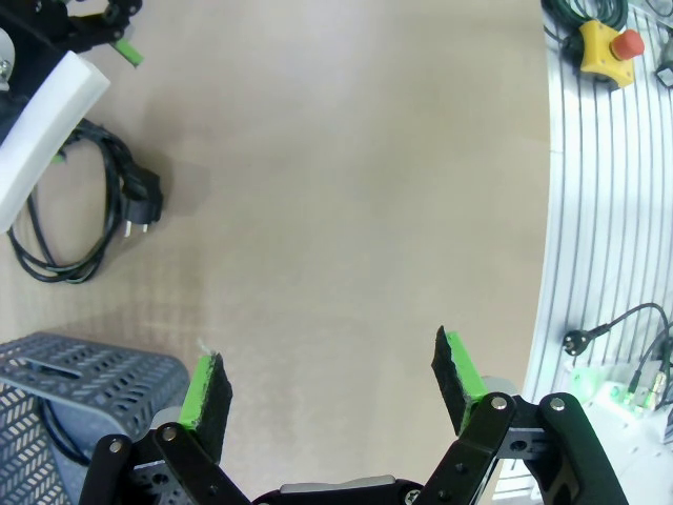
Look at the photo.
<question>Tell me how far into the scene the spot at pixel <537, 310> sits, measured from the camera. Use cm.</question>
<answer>About 30.6 cm</answer>
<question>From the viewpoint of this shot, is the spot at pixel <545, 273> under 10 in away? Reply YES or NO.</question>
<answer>NO</answer>
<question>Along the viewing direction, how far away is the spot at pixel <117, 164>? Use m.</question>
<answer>About 0.274 m</answer>
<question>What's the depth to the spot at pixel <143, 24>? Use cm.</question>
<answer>About 27.7 cm</answer>
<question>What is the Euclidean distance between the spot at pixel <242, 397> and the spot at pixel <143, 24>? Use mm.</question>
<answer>About 356 mm</answer>
